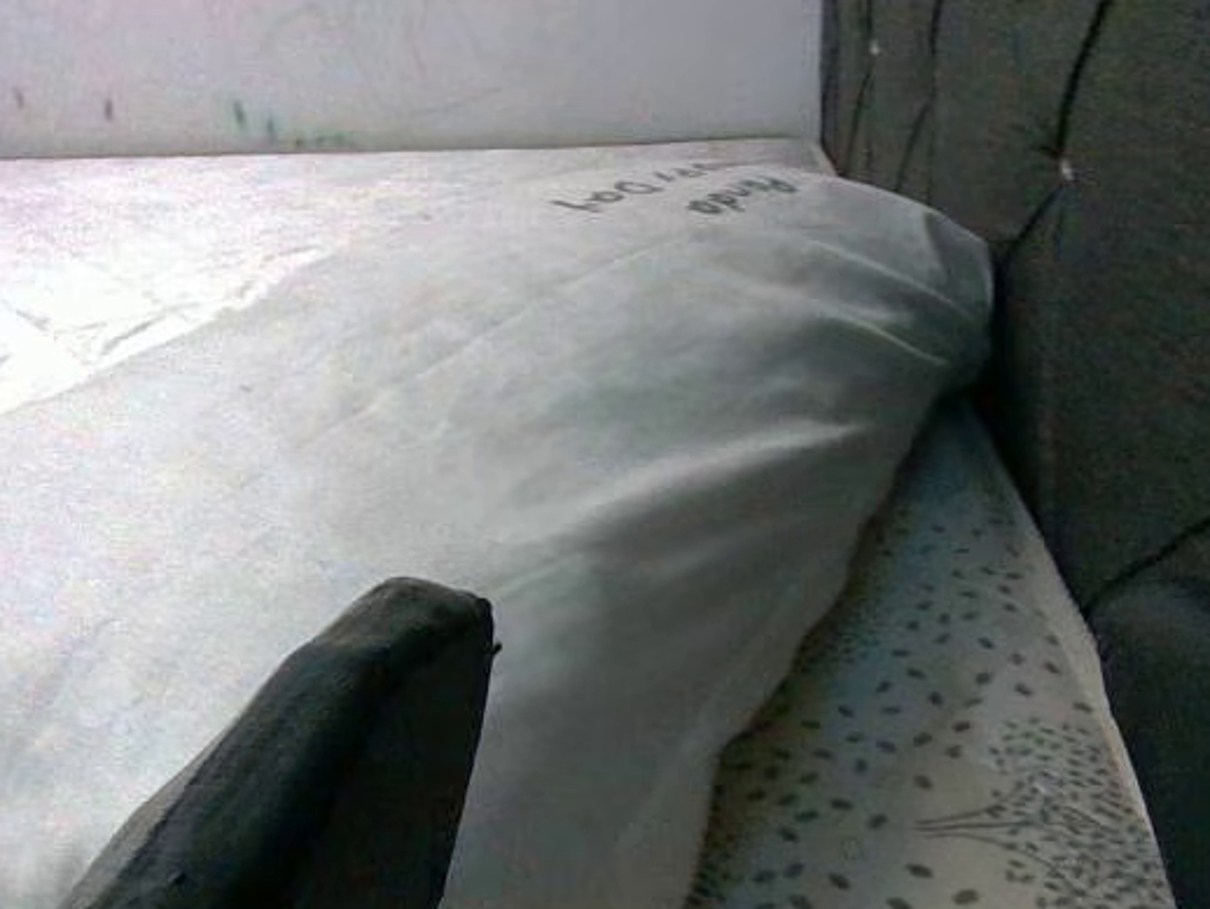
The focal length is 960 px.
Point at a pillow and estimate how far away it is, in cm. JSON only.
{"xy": [620, 398], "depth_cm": 29.2}
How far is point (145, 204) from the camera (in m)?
1.098
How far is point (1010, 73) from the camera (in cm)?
49.2
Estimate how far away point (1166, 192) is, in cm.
33.0
